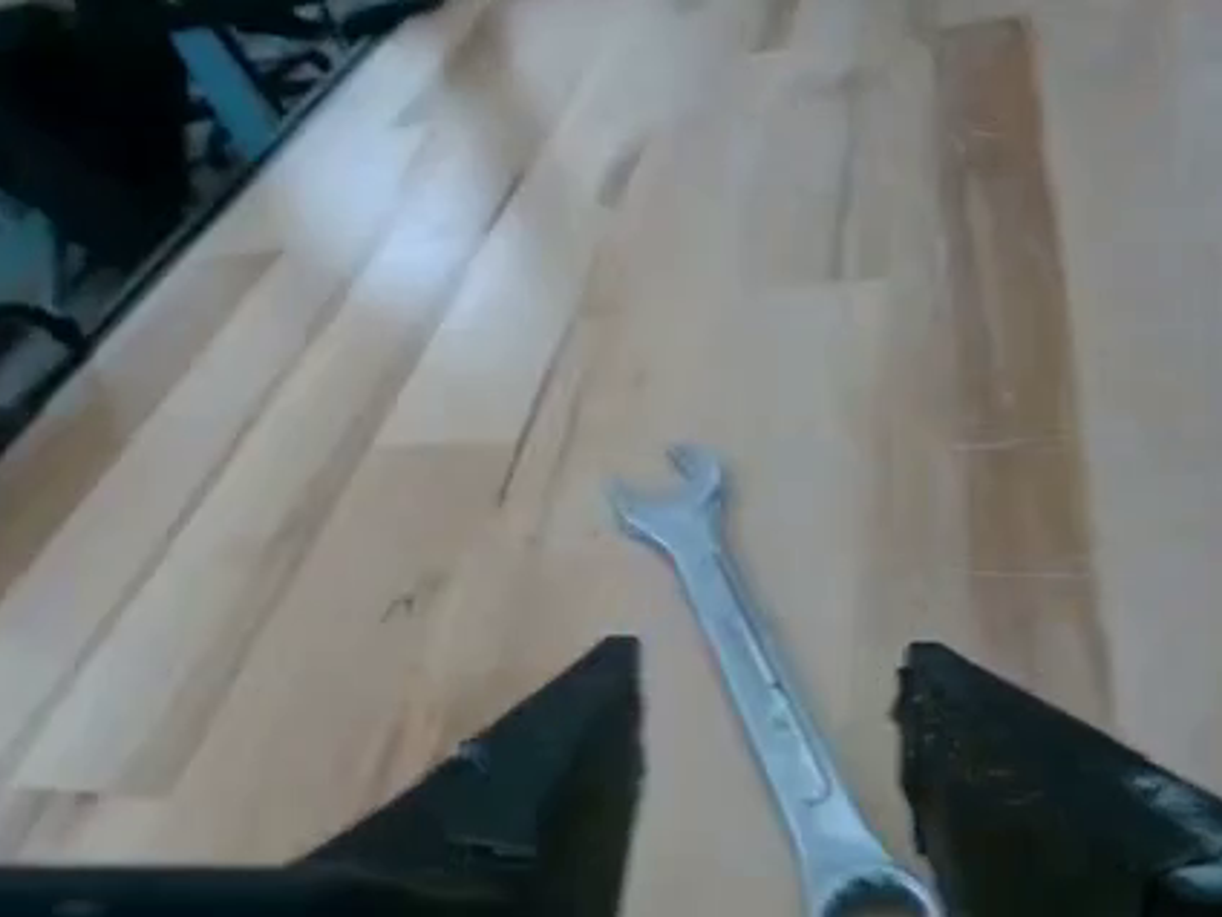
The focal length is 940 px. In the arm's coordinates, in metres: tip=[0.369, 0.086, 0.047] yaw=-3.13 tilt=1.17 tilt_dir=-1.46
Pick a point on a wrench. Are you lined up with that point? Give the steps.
Wrench: pixel (857, 880)
Going straight down, the gripper lands at: (827, 874)
Offset right in the picture ≈ 0.004 m
Offset up in the picture ≈ -0.001 m
Picture right, in the arm's axes = (cos(yaw), sin(yaw)) = (cos(-3.13), sin(-3.13)) = (-1.000, -0.012)
Picture up, in the arm's axes = (-sin(yaw), cos(yaw)) = (0.012, -1.000)
Move = offset right × picture right + offset up × picture up = 0.004 × (-1.000, -0.012) + (-0.001) × (0.012, -1.000) = (-0.004, 0.001) m
Goal = tip + move = (0.369, 0.086) + (-0.004, 0.001) = (0.365, 0.087) m
Distance to move = √((-0.004)² + 0.001²) = 0.004 m
Lined up (within 0.02 m)? 0.004 < 0.02, so yes
